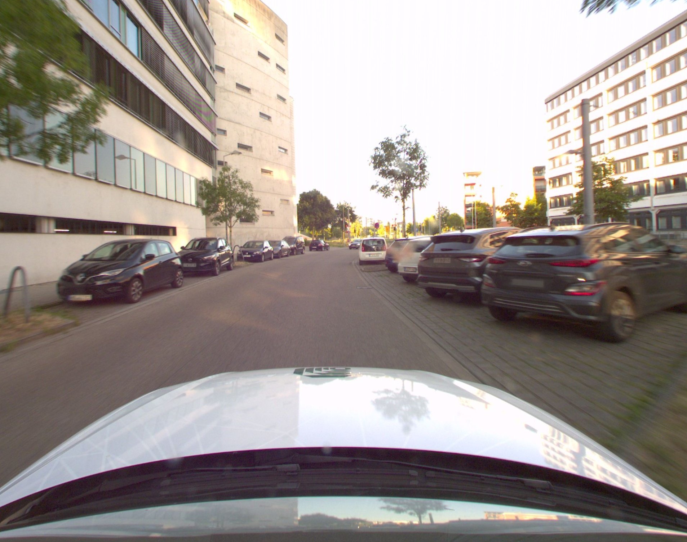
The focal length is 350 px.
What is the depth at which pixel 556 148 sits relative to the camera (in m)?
57.2

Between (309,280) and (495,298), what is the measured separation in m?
8.10

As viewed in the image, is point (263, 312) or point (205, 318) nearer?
point (205, 318)

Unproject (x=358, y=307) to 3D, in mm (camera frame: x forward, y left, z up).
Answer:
(8115, -293, -788)

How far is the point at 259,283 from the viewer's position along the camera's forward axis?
12.0 m

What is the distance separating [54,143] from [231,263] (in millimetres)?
11012

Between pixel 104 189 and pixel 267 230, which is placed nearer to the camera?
pixel 104 189

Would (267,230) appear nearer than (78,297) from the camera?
No

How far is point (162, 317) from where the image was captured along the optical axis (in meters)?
6.88

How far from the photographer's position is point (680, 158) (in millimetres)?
39072

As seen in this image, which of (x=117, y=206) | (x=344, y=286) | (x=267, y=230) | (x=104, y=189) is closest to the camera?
(x=344, y=286)

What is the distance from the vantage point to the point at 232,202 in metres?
18.4

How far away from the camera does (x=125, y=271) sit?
8083 mm

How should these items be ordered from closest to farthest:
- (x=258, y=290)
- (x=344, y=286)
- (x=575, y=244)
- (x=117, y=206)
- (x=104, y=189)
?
(x=575, y=244) < (x=258, y=290) < (x=344, y=286) < (x=104, y=189) < (x=117, y=206)

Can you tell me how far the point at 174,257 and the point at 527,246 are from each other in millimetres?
9419

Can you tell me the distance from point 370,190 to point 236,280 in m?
8.36

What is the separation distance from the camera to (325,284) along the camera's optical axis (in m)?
12.0

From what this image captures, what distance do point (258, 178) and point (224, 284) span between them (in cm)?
2778

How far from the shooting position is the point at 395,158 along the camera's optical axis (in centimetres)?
1719

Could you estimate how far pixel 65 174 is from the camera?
1204 centimetres

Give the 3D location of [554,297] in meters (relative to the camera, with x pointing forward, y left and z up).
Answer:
(5.03, -2.82, -0.33)

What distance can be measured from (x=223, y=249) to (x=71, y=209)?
591 cm

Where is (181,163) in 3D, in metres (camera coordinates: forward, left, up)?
(22.71, 11.25, 7.27)
